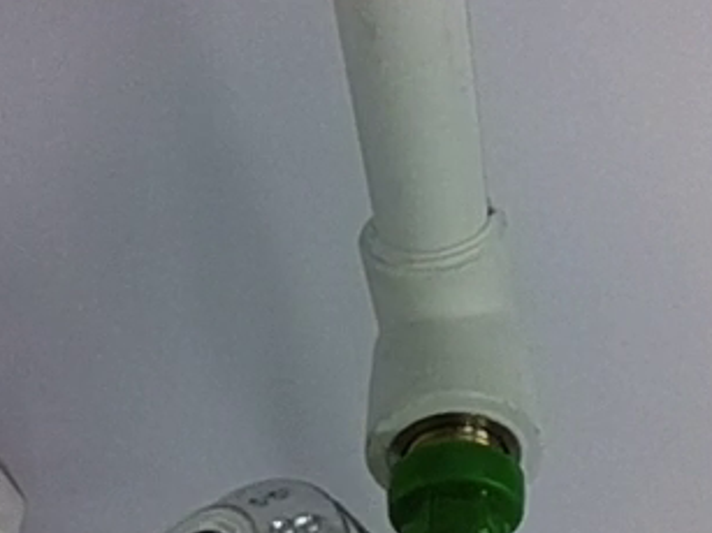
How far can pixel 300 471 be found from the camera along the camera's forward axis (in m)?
0.549

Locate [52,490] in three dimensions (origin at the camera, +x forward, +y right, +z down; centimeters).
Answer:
(57.2, -23.7, 17.0)

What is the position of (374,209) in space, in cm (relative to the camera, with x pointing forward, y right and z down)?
(16.6, 0.4, -1.2)

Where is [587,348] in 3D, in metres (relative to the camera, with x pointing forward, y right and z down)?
(0.514, 0.154, 0.054)

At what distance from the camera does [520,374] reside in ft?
0.549

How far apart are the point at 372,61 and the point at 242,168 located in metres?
0.378

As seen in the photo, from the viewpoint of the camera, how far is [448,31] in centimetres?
14.1

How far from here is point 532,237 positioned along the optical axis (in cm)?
50.4

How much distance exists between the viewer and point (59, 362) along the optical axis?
21.67 inches

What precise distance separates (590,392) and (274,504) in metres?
0.460

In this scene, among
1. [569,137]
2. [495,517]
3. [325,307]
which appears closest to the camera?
[495,517]

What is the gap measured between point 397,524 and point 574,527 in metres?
0.440

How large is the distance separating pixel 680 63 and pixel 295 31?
0.247 m

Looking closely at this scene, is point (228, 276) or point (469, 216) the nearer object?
point (469, 216)

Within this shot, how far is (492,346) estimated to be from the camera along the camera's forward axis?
0.547 ft

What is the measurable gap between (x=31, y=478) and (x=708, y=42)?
0.579 m

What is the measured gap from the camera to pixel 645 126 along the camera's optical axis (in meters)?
0.485

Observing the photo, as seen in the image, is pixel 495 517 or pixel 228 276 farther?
pixel 228 276

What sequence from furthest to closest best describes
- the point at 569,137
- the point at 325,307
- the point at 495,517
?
the point at 325,307 → the point at 569,137 → the point at 495,517

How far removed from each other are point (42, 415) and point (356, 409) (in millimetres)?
236

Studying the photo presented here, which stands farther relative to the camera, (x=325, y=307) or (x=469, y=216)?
(x=325, y=307)

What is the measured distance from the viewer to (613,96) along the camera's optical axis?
1.586ft

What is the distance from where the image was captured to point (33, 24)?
506 mm
